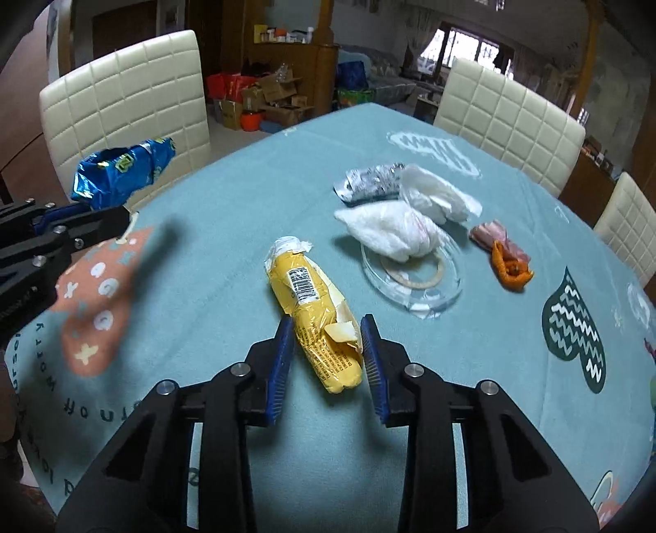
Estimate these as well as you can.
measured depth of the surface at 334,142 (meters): 0.318
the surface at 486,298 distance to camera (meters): 0.179
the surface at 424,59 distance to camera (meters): 3.795
